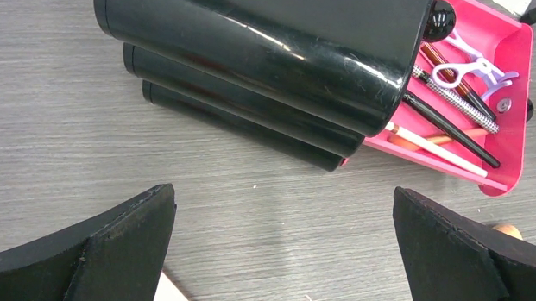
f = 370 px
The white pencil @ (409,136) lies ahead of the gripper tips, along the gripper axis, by 12.8 centimeters.
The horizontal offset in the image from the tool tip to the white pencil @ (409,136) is 10.4 centimeters right.
